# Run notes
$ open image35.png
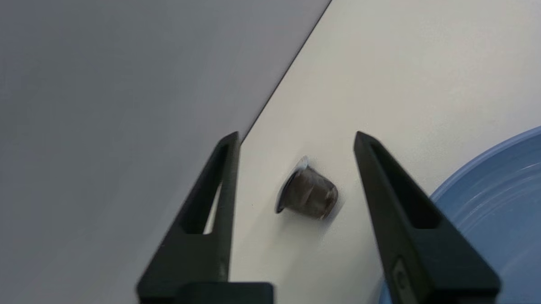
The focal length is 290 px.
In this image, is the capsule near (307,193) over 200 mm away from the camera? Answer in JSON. {"estimate": false}
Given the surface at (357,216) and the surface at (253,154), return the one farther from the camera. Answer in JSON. {"estimate": "surface at (253,154)"}
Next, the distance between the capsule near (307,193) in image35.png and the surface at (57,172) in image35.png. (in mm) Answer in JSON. {"estimate_mm": 125}
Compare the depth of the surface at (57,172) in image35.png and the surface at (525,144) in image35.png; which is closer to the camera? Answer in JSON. {"estimate": "surface at (525,144) in image35.png"}
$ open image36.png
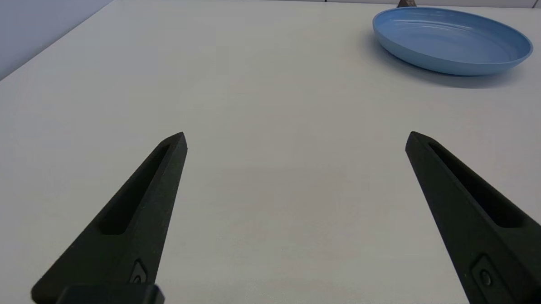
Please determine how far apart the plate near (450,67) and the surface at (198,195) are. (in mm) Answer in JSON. {"estimate_mm": 309}
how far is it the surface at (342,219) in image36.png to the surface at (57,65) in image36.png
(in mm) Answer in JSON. {"estimate_mm": 380}
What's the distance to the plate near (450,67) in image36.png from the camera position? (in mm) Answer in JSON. {"estimate_mm": 325}
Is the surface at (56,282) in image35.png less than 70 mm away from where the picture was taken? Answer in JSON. {"estimate": false}
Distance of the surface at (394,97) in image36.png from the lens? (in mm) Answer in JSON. {"estimate_mm": 308}
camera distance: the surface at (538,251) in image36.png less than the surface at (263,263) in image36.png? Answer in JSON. {"estimate": true}
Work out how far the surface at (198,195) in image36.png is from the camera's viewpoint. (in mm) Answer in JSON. {"estimate_mm": 210}
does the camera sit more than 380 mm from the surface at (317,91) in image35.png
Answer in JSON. {"estimate": false}
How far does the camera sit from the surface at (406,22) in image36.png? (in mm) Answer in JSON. {"estimate_mm": 448}
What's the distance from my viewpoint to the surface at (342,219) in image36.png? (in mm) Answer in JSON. {"estimate_mm": 195}
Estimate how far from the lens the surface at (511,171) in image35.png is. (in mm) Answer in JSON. {"estimate_mm": 128}
